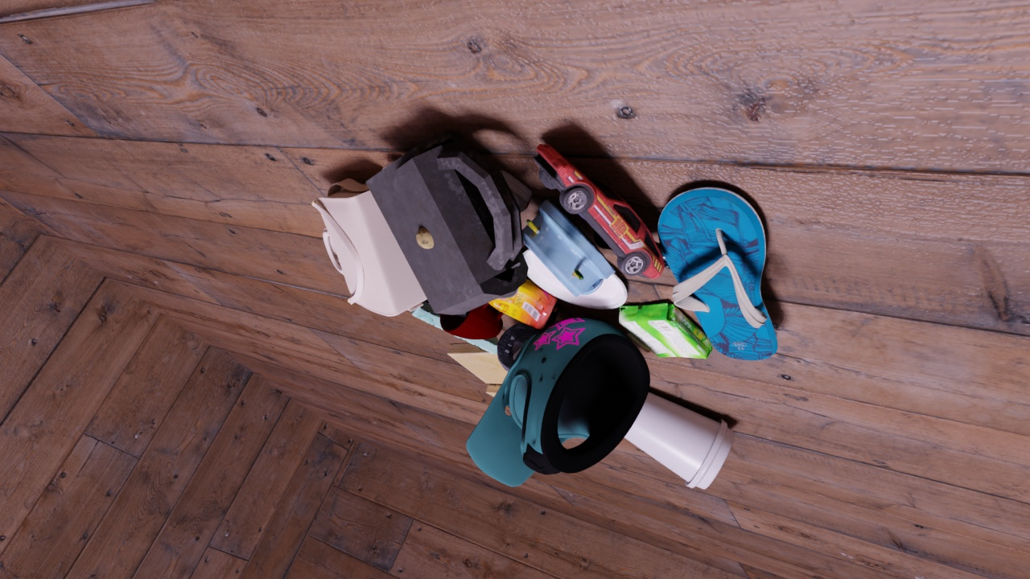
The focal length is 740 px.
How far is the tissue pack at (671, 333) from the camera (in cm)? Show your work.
Edges: (635, 304), (700, 359)
True span parallel to the image plane ≈ 11.9 cm
Span in pixels = √((700 − 635)² + (359 − 304)²) = 85 px
Distance from the camera = focal length × true span ÷ span in pixels = 740 × 11.9 ÷ 85 = 103.6 cm
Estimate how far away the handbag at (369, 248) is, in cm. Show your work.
Edges: (334, 183), (402, 314)
True span parallel to the image plane ≈ 21.3 cm
Span in pixels = √((402 − 334)² + (314 − 183)²) = 148 px
Distance from the camera = focal length × true span ÷ span in pixels = 740 × 21.3 ÷ 148 = 106.5 cm
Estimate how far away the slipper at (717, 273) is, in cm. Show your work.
Edges: (714, 187), (733, 358)
True span parallel to the image plane ≈ 19.3 cm
Span in pixels = √((733 − 714)² + (358 − 187)²) = 172 px
Distance from the camera = focal length × true span ÷ span in pixels = 740 × 19.3 ÷ 172 = 83.0 cm
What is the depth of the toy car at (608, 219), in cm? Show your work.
Edges: (538, 144), (660, 276)
True span parallel to the image plane ≈ 19.2 cm
Span in pixels = √((660 − 538)² + (276 − 144)²) = 180 px
Distance from the camera = focal length × true span ÷ span in pixels = 740 × 19.2 ÷ 180 = 78.9 cm
